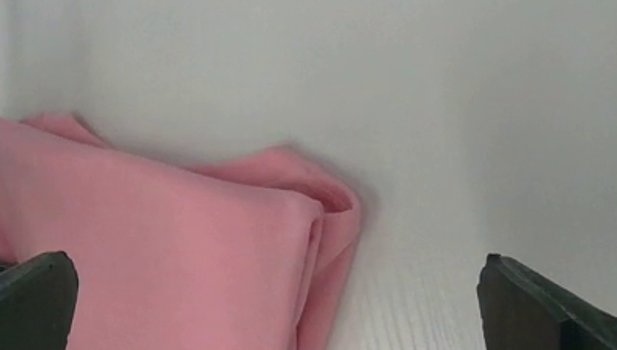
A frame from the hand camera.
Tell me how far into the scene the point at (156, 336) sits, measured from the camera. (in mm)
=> Its depth is about 302 mm.
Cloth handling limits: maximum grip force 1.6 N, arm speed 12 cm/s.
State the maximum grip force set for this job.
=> The maximum grip force is 1.6 N.
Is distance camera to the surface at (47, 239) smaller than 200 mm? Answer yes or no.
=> no
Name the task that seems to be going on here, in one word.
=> Folding
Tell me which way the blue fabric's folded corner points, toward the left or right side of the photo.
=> The fabric is pink, not blue, and its folded corner points toward the right.
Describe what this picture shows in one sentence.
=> A folded piece of pink fabric lies on a pale, whitish surface, with two dark gripper fingers at the lower left and lower right edges.
